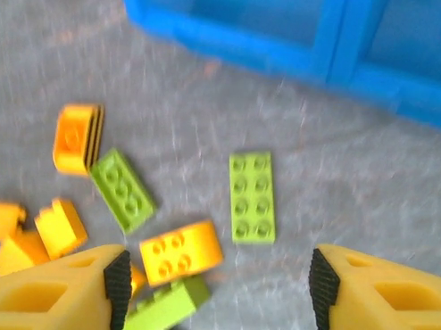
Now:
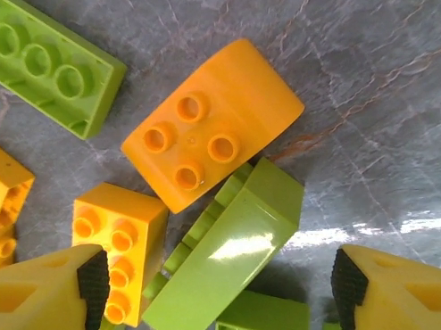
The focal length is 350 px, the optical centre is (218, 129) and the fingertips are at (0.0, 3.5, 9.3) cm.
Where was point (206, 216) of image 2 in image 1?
[164, 291]
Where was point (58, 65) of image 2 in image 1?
[128, 194]
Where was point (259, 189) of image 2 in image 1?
[190, 289]
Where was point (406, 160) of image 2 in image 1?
[256, 302]
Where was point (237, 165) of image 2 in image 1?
[186, 274]
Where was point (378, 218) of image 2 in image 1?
[236, 324]
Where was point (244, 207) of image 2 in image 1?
[180, 293]
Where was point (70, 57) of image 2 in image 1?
[135, 193]
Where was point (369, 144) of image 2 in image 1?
[244, 288]
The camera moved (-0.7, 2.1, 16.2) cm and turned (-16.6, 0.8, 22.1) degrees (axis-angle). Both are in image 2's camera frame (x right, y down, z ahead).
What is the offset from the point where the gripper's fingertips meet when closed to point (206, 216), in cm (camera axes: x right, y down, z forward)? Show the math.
Match in image 1: (164, 291)
Lens distortion: small, but the shift is too small to rely on once the turn is undone
Depth by eye ≈ 11.2 cm
Right of the camera = (x − centre x) × depth / focal length = (206 − 218) × 11.2 / 350 = -0.4 cm
Down from the camera = (y − centre y) × depth / focal length = (216 − 129) × 11.2 / 350 = 2.8 cm
Offset = (right, down, depth) − fingertips = (-0.4, 2.8, 11.2) − (0.0, 3.5, 9.3) = (-0.4, -0.7, 1.9) cm
Between the fingers? no
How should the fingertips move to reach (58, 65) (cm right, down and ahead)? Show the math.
Match in image 1: (128, 194)
Lens distortion: small
Corrected for the turn = (128, 194) rotated by (16.6, -0.8, -22.1) degrees = (136, 124)
Shift in x = 136 − 58 = 78 px
Pixels from centre = 136 − 218 = -82 px
Depth = (focal length × move right − pixels from centre × move ahead) / shift = (350 × (-0.7) − (-82) × 16.2) / 78 = (-245 − (-1328.4)) / 78 = 1083.4 / 78 = 13.9 cm
Right of the camera = (x − centre x) × depth / focal length = (58 − 218) × 13.9 / 350 = -6.4 cm
Down from the camera = (y − centre y) × depth / focal length = (65 − 129) × 13.9 / 350 = -2.5 cm
Offset = (right, down, depth) − fingertips = (-6.4, -2.5, 13.9) − (0.0, 3.5, 9.3) = (-6.4, -6.0, 4.6) cm
Between the fingers? no
